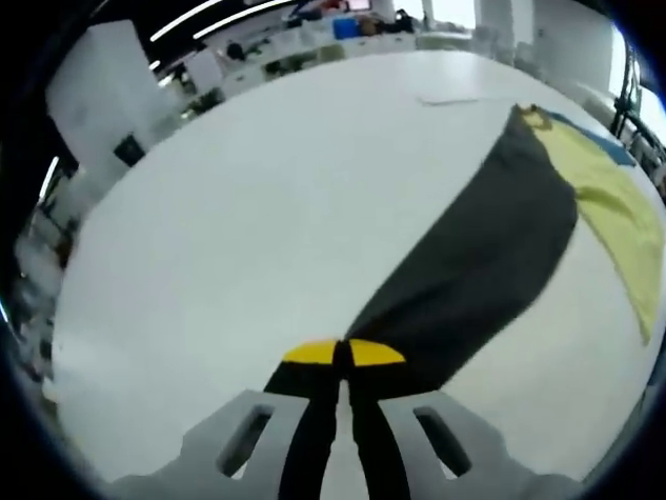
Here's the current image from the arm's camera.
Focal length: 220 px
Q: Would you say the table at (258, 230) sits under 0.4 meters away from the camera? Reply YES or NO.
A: YES
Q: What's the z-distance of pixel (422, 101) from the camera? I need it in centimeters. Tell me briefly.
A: The estimated depth of pixel (422, 101) from the camera is 31.0 centimeters.
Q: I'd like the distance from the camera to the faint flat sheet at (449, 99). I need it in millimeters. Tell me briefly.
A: The faint flat sheet at (449, 99) sits 303 millimeters from the camera.
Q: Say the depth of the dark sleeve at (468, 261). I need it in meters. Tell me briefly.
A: The dark sleeve at (468, 261) has a depth from the camera of 0.141 meters.
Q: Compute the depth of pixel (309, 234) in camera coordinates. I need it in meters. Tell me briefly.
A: Looking through the camera, pixel (309, 234) is about 0.200 meters away.
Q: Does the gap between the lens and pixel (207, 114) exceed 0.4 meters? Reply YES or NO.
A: YES
